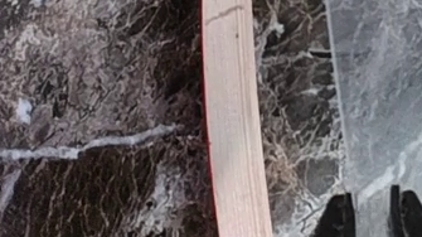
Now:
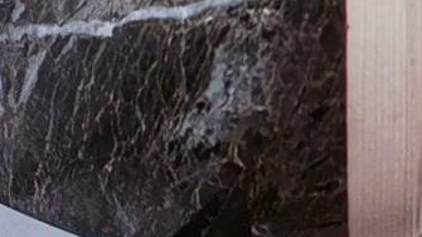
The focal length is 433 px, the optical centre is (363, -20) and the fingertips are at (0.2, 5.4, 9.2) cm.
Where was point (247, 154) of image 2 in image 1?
[185, 235]
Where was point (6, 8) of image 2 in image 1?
out of view
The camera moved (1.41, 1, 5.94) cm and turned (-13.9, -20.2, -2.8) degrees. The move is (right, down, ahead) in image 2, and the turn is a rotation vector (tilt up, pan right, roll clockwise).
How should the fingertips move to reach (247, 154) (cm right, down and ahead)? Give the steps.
Match in image 1: (185, 235)
Lens distortion: too large to triangulate
Estimated depth ≈ 10.3 cm
Right of the camera ≈ -3.0 cm
Down from the camera ≈ 4.5 cm
Offset = (right, down, depth) − fingertips = (-3.0, 4.5, 10.3) − (0.2, 5.4, 9.2) = (-3.2, -0.9, 1.1) cm
Would closing now pinch that exact spot? maybe
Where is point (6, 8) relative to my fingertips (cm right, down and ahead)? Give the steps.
Match in image 1: out of view, so can't triangulate
Estimated depth ≈ 10.1 cm
Right of the camera ≈ -10.9 cm
Down from the camera ≈ 0.9 cm
Offset = (right, down, depth) − fingertips = (-10.9, 0.9, 10.1) − (0.2, 5.4, 9.2) = (-11.1, -4.5, 0.9) cm
Would closing now pinch that exact spot? no
